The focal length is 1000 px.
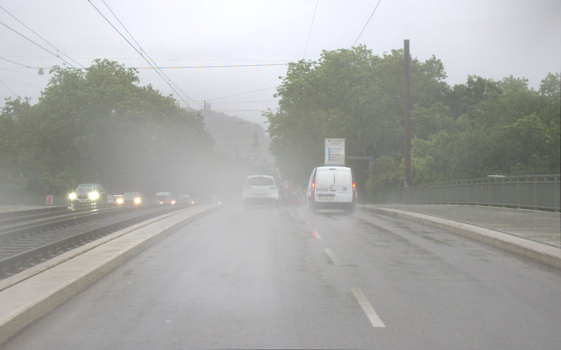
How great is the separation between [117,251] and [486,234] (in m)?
8.97

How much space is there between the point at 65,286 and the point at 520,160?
69.8 m

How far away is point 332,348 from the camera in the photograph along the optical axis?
27.3 ft

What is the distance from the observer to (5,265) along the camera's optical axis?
14953 mm

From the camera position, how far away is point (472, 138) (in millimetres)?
79336

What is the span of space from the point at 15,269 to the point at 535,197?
973 inches

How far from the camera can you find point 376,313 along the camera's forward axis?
10.3m

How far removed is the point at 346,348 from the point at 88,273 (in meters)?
4.85

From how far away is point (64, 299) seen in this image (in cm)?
1050

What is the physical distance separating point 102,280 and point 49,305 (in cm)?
283

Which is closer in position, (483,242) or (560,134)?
(483,242)

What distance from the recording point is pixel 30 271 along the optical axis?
13898 millimetres

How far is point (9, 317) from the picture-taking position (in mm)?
8827

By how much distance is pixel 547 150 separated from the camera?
78455 mm

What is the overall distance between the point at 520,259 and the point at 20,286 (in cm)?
952

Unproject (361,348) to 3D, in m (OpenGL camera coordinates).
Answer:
(0.70, -1.50, -8.52)

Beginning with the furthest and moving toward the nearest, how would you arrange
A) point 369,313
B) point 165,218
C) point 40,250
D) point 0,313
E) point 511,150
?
point 511,150
point 165,218
point 40,250
point 369,313
point 0,313

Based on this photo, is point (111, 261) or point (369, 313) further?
point (111, 261)

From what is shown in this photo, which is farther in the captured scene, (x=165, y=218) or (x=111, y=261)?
(x=165, y=218)

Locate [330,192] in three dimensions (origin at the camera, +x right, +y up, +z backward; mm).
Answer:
(1880, -749, -36290)

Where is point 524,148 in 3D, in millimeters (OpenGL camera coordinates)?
(18298, 1742, -74504)

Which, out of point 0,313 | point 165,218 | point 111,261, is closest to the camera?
point 0,313

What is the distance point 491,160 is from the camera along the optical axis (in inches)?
2926
